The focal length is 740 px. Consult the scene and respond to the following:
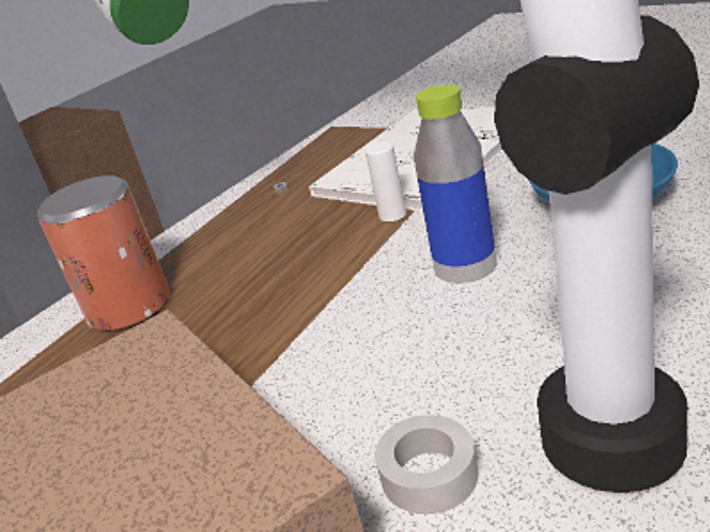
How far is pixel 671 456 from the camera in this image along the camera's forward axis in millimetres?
364

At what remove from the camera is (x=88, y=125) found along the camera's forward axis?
253.0 cm

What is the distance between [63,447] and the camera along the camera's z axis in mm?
381

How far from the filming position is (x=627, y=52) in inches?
10.99

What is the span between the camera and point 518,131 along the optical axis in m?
0.30

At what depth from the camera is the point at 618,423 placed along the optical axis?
0.36 meters

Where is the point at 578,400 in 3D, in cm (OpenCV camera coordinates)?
(10.9, 6.6, 37.1)

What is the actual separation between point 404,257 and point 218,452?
0.29m

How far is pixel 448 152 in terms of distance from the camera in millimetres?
507

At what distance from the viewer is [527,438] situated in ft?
1.36

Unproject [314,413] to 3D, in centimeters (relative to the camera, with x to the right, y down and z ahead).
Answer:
(-2.6, 9.3, 46.8)

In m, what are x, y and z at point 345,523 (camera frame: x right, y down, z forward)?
(-0.005, 0.116, 0.334)

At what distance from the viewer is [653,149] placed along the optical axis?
24.35 inches

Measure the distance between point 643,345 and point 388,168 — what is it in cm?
33.0

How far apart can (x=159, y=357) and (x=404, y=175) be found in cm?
35.2
